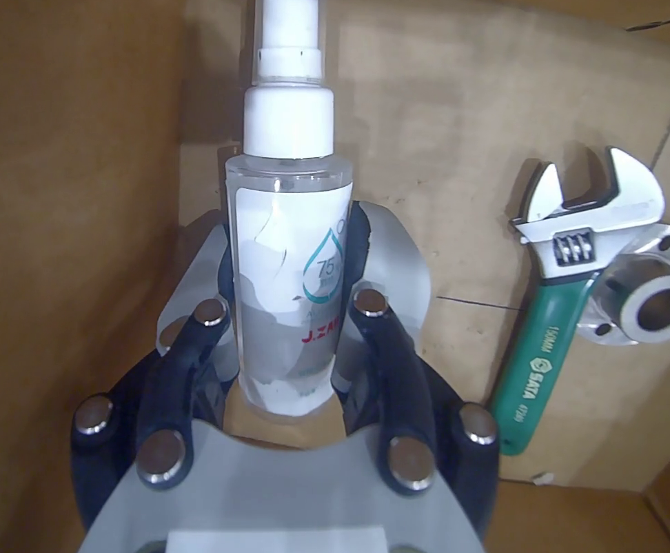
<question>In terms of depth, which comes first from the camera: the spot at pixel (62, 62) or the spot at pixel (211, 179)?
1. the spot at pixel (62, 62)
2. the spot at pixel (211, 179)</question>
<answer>1</answer>
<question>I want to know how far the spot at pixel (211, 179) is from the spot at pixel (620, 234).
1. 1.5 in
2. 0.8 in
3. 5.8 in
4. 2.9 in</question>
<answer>3</answer>
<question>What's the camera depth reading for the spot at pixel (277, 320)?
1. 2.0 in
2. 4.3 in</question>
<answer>2</answer>
